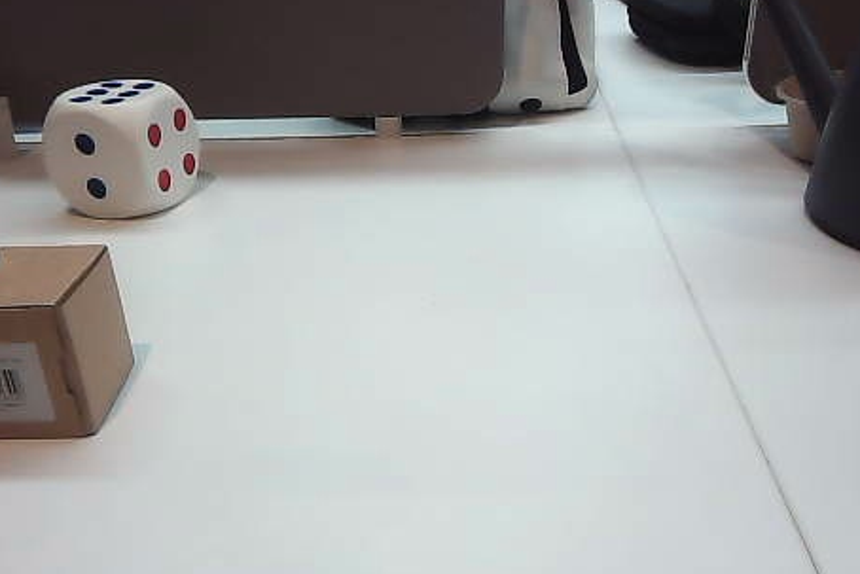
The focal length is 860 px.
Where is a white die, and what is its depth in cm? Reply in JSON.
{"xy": [122, 139], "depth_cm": 58.8}
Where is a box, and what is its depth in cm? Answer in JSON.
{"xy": [16, 351], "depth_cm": 37.1}
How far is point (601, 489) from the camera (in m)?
0.344
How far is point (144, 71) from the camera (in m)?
0.745
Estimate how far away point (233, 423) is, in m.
0.395
